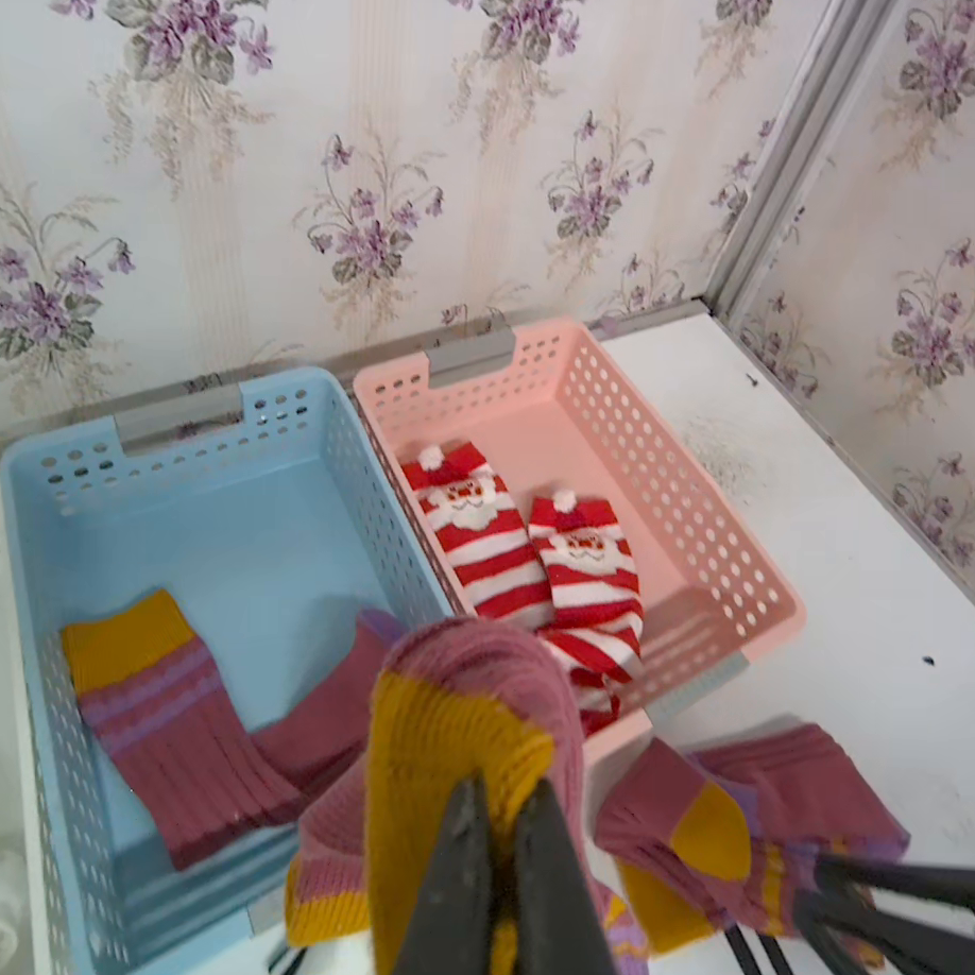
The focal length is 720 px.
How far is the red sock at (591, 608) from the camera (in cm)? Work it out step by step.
Real size ~ 6.4 cm
Opposite edges: (555, 613), (641, 603)
Apparent size = sqrt((641 - 555)**2 + (613 - 603)**2) = 87 px
Distance = focal length * real size / apparent size = 720 * 6.4 / 87 = 53.0 cm
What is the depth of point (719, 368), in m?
0.745
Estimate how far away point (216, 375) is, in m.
0.572
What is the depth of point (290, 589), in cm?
50.0
